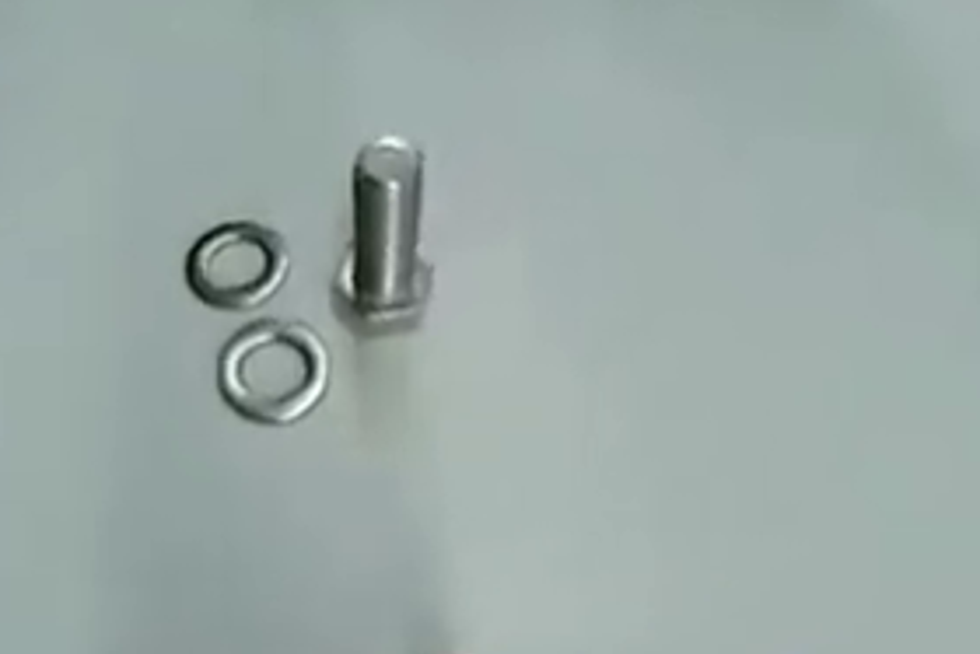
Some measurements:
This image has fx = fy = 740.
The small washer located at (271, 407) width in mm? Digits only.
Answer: 35
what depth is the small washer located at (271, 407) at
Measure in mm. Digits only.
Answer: 227
